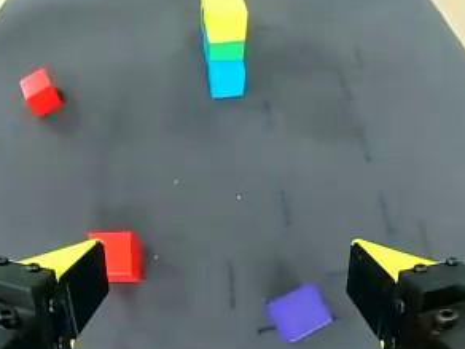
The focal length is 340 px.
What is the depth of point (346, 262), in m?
0.228
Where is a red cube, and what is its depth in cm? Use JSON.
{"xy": [43, 98], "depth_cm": 27.8}
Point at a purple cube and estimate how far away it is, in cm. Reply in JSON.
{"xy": [301, 313], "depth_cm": 18.0}
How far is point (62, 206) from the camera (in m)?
0.243
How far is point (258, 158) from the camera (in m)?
0.277
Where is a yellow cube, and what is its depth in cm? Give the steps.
Position in the image: (223, 10)
Edge pixels: (203, 9), (246, 9)
Span in pixels = 246 - 203 = 43 px
Actual span ~ 3.3 cm
Distance = focal length * actual span / span in pixels = 340 * 3.3 / 43 = 26.1 cm
